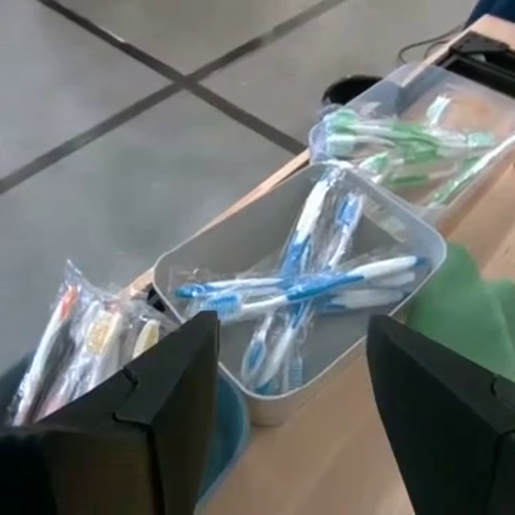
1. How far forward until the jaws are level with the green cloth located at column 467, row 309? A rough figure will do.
25 cm
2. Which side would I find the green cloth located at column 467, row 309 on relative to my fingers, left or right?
right
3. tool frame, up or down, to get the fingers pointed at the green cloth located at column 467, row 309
down
